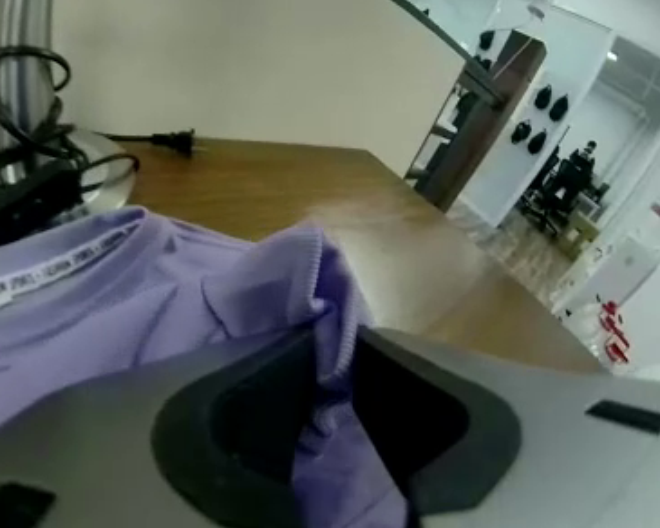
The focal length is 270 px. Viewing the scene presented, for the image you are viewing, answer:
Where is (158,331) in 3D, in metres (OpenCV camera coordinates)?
(-0.092, 0.040, 0.138)

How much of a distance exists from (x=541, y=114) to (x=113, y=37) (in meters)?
3.203

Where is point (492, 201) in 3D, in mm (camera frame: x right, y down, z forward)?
(1792, -615, 2681)

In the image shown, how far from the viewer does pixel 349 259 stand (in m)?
0.250

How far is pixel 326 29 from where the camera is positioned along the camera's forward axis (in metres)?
0.258

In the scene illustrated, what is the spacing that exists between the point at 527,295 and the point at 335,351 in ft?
1.117

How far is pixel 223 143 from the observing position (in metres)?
0.297

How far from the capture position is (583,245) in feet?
9.632

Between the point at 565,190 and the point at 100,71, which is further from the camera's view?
the point at 565,190

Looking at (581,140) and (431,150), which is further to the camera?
(581,140)

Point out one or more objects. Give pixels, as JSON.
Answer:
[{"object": "sleeve cuff", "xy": [328, 297]}]

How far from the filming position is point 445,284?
27.8 cm

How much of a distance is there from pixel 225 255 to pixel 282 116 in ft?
0.797

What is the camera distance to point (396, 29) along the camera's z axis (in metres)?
0.307

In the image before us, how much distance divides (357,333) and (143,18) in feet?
1.002

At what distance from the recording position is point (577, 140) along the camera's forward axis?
104.68 inches

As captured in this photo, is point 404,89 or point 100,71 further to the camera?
point 404,89

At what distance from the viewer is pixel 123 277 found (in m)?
0.137
